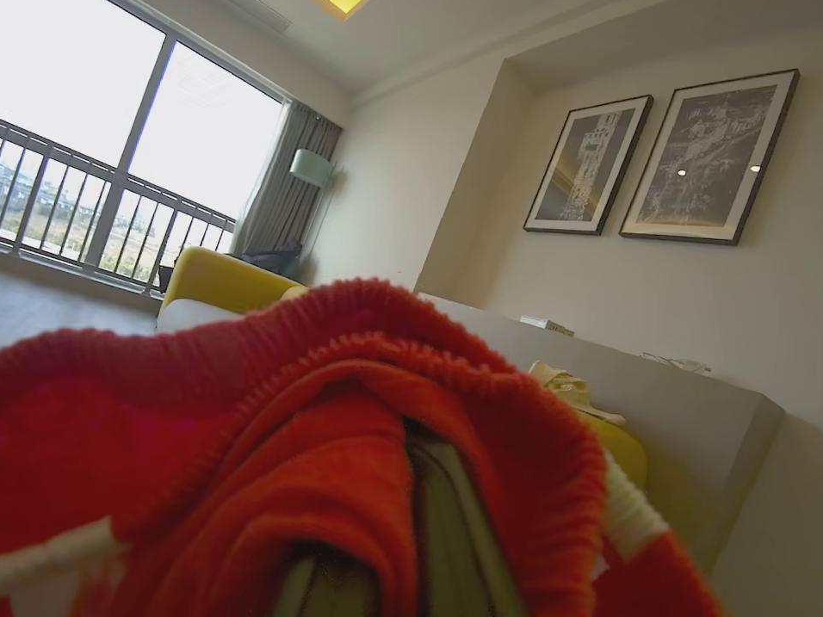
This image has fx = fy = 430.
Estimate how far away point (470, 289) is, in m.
2.084
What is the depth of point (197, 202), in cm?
313.0
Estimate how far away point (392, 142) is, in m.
2.684
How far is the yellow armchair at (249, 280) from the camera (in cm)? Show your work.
Physical size ≈ 67.6 cm
Edges: (170, 278), (296, 282)
Size in the image = √((296 - 170)² + (282 - 278)²) = 126 px
Depth = focal length × physical size / size in the image = 430 × 67.6 / 126 = 230.7 cm
